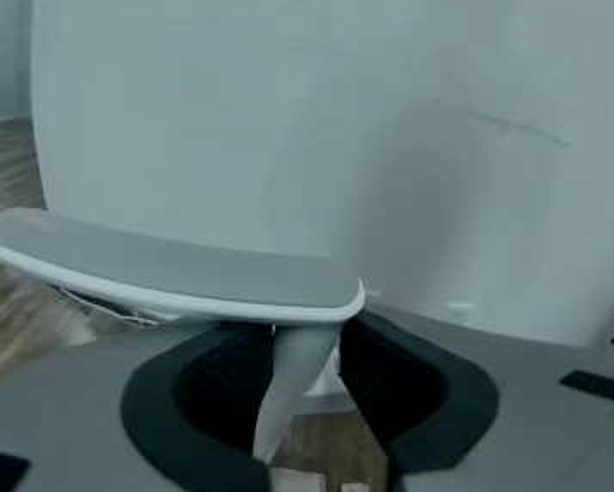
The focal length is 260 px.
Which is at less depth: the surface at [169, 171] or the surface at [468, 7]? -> the surface at [468, 7]
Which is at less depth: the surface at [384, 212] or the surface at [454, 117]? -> the surface at [454, 117]
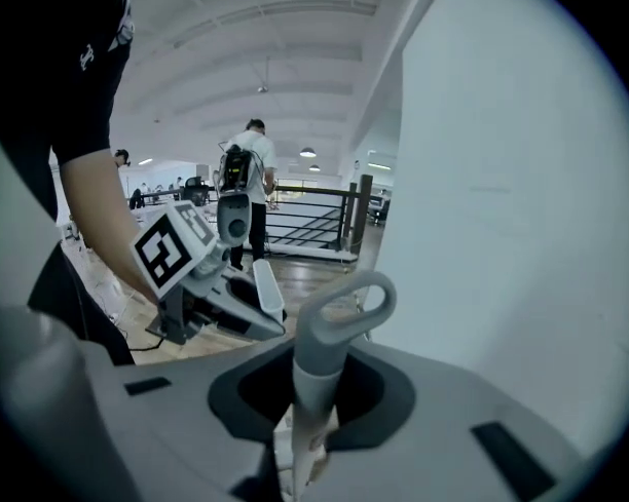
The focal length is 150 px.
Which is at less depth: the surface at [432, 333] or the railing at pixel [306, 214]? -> the surface at [432, 333]
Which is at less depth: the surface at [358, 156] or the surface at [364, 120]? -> the surface at [364, 120]
